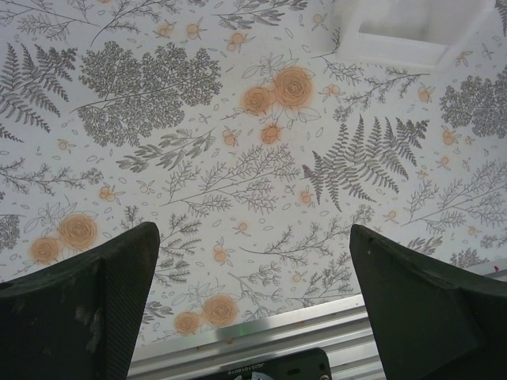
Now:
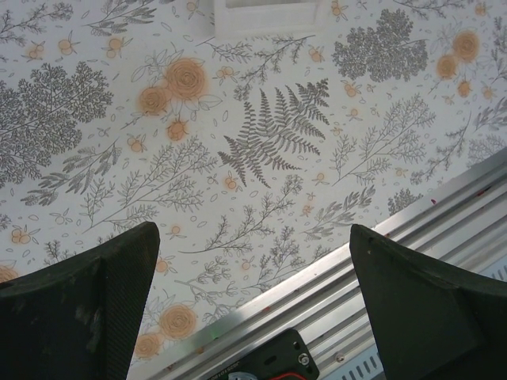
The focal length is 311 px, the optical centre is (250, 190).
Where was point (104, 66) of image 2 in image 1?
[222, 57]
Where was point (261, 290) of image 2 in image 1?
[304, 305]
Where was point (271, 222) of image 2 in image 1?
[332, 245]
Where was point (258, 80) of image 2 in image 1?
[361, 105]
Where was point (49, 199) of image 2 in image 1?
[140, 167]
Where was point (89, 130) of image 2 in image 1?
[192, 113]
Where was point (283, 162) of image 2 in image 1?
[361, 191]
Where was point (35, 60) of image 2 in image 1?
[163, 37]
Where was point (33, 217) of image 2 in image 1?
[122, 180]
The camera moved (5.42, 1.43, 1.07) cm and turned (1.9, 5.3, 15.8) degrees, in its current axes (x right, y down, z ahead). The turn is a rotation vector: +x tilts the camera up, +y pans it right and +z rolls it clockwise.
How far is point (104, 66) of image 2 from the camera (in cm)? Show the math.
Same point in image 1: (222, 57)
Lens distortion: small
Corrected for the turn = (222, 57) rotated by (-1.9, -5.3, -15.8) degrees = (159, 83)
Parallax in x = 159 − 104 = 55 px
Pixels from centre = 159 − 250 = -91 px
Depth = (focal length × move right − pixels from centre × move ahead) ÷ parallax = (311 × 5.42 − (-91) × 1.07) ÷ 55 = (1685.62 − (-97.37)) ÷ 55 = 1782.99 ÷ 55 = 32.4 cm
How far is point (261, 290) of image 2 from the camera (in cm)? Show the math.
Same point in image 1: (304, 305)
Lens distortion: small
Corrected for the turn = (304, 305) rotated by (-1.9, -5.3, -15.8) degrees = (306, 300)
Parallax in x = 306 − 261 = 45 px
Pixels from centre = 306 − 250 = 56 px
Depth = (focal length × move right − pixels from centre × move ahead) ÷ parallax = (311 × 5.42 − 56 × 1.07) ÷ 45 = (1685.62 − 59.92) ÷ 45 = 1625.7 ÷ 45 = 36.1 cm
